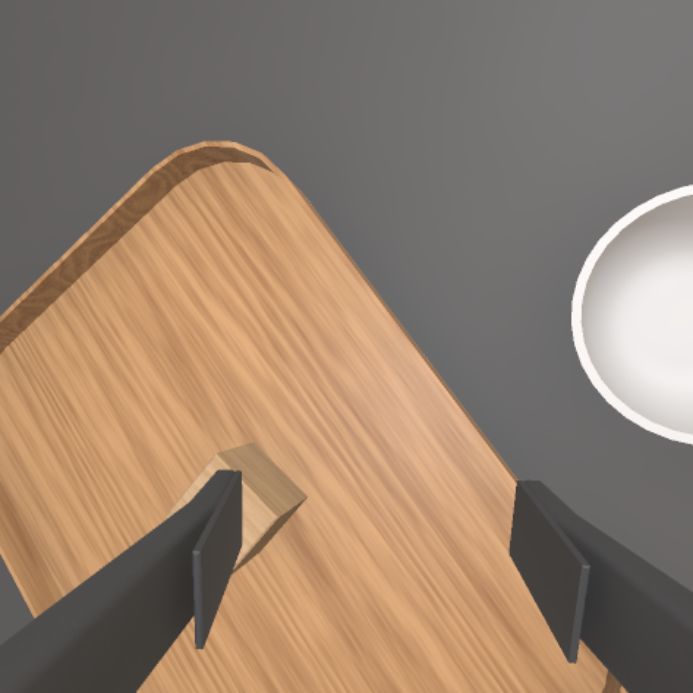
Report the point-to-point distance between the tray located at (334, 399) and the bowl located at (674, 315). Measure in metres.
Approx. 0.130 m.
Report the point-to-point distance between the cube located at (258, 495) and pixel (490, 279). Measure in metres.
Approx. 0.123 m.
Report the point-to-point distance between pixel (139, 528) and pixel (408, 325). Measure in metres.
Approx. 0.157 m.
